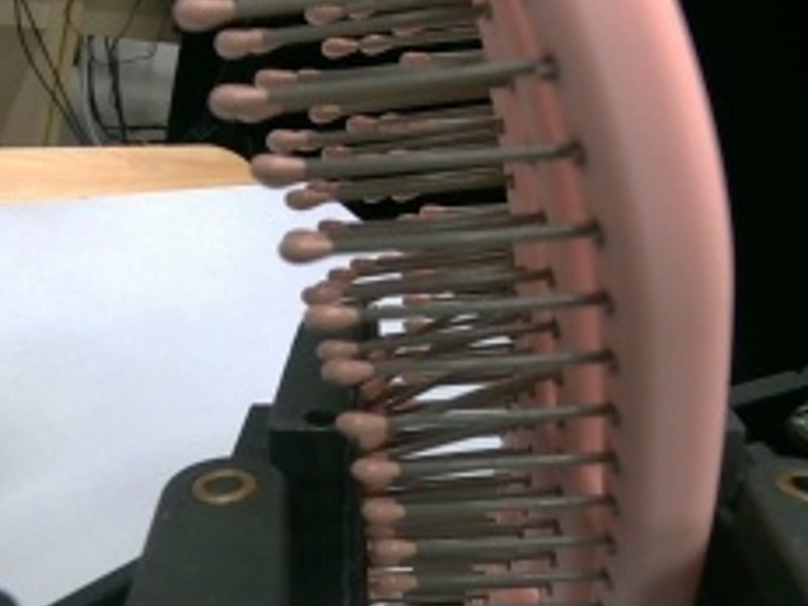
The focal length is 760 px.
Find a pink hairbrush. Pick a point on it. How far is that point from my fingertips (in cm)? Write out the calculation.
Where the fingertips would meet: pixel (457, 372), depth ~ 11.4 cm
Pink hairbrush: pixel (536, 369), depth ~ 7.5 cm
Ahead = object depth - fingertip depth = 7.5 - 11.4 = -3.9 cm
Right of the fingertips ~ 0.5 cm
Down from the fingertips ~ -0.3 cm
Straight-line distance = sqrt(ahead**2 + right**2 + down**2) = sqrt((-3.9)**2 + 0.5**2 + (-0.3)**2) = 3.9 cm
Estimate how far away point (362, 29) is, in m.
0.076
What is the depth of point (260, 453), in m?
0.083
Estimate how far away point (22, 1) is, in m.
1.405
